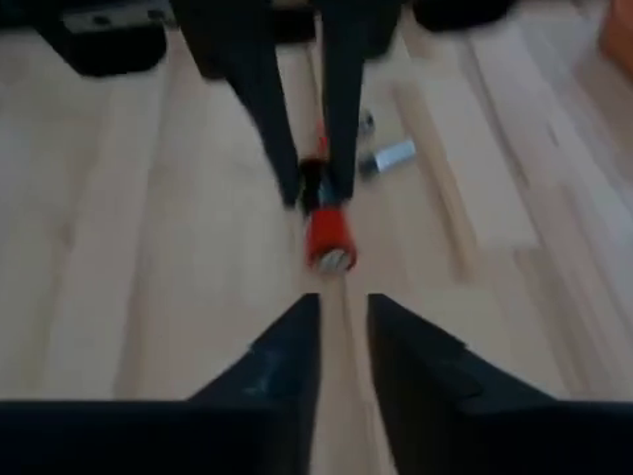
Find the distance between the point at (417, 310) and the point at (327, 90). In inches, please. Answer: 6.5 inches.
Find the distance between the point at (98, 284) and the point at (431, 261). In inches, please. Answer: 8.5 inches.
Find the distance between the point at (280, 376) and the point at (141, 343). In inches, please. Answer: 8.4 inches.
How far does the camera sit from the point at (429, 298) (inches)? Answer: 10.5 inches.
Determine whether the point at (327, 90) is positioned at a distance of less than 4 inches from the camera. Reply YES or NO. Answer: NO.
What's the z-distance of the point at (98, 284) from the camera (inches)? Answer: 10.6 inches.
